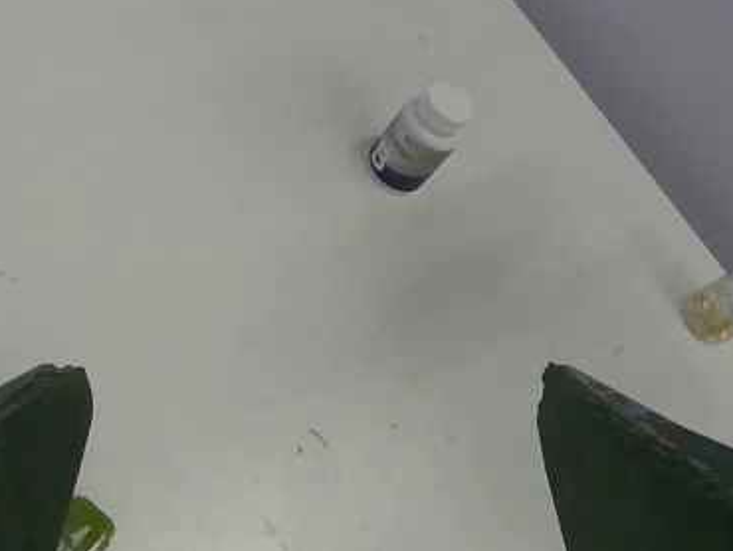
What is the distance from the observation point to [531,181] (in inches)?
27.94

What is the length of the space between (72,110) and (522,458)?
0.397 m

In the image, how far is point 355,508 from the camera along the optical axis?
0.478 m

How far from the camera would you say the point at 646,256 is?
734mm

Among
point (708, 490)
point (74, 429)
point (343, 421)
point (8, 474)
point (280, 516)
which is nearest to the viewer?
point (708, 490)

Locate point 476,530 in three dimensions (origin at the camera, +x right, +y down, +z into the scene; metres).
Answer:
(0.071, 0.166, 0.511)

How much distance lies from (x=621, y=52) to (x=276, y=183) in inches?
17.57

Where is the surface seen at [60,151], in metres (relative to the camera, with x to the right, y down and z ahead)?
(-0.203, -0.082, 0.501)

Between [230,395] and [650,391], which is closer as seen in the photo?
[230,395]

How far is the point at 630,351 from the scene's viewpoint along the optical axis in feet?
2.171

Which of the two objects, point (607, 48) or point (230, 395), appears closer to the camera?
point (230, 395)

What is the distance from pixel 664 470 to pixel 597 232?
2.121ft

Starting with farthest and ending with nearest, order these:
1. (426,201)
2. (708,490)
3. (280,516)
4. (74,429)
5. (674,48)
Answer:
(674,48) → (426,201) → (280,516) → (74,429) → (708,490)

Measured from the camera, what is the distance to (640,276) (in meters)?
0.715

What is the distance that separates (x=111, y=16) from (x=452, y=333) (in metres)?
0.351

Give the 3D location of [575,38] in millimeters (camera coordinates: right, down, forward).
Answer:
(223, -254, 854)

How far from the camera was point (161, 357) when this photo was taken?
0.466 metres

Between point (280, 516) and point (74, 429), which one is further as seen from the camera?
point (280, 516)

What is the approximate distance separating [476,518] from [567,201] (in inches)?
12.75

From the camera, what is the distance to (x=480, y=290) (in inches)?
24.25

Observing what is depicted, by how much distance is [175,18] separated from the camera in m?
0.605

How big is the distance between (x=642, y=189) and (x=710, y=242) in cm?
11.0

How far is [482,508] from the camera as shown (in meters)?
0.521
